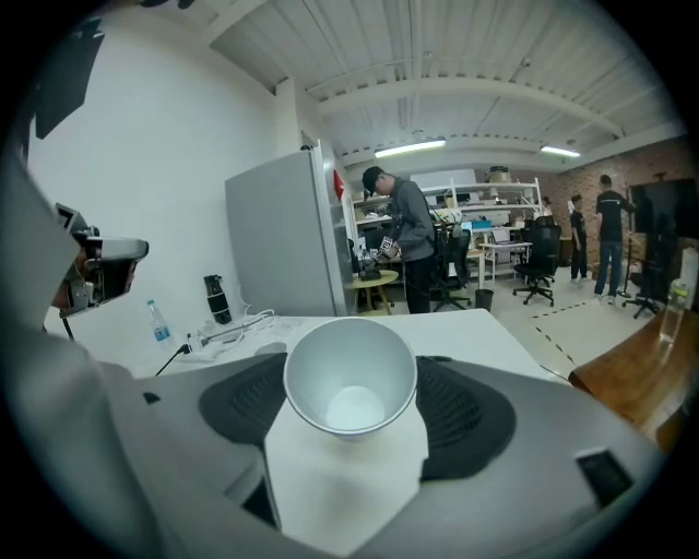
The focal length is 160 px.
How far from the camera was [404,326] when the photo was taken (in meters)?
0.51

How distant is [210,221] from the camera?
71.8 centimetres

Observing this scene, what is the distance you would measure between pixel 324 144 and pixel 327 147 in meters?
0.07

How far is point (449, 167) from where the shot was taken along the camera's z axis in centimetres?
288.9

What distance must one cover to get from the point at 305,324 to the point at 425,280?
991 mm

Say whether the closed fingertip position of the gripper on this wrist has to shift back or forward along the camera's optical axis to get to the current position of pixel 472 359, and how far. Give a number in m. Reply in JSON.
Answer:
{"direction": "forward", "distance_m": 0.195}

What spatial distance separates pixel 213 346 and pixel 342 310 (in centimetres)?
53.7

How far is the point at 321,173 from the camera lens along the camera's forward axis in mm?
630

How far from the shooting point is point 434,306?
2.30 metres

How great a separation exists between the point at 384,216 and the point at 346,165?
55.54 inches

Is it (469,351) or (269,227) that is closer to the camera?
(469,351)

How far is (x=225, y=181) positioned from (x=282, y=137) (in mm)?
922

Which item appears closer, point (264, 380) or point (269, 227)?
point (264, 380)

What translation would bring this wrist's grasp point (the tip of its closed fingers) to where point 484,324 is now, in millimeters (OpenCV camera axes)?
(428, 96, 310)

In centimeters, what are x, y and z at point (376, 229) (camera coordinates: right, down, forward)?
(55.2, -93.3, 319.3)

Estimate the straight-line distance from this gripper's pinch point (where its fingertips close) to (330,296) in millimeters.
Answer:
653

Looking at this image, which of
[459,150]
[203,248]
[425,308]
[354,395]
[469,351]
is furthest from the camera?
[459,150]

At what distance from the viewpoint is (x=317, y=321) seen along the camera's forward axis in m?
0.66

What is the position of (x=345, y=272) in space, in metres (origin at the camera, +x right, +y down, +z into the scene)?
(-0.015, -0.022, 0.854)

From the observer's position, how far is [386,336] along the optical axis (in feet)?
0.32

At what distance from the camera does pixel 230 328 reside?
0.58 m

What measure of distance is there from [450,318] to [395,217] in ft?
3.16

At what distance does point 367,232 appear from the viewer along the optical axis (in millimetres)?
3204

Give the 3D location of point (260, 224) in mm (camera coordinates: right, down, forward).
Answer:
(-425, -253, 725)

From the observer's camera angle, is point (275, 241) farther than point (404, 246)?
No

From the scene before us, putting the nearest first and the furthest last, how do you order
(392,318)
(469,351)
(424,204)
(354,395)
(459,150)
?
(354,395) < (469,351) < (392,318) < (424,204) < (459,150)

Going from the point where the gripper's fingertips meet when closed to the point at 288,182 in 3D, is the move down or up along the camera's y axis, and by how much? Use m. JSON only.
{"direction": "up", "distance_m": 0.478}
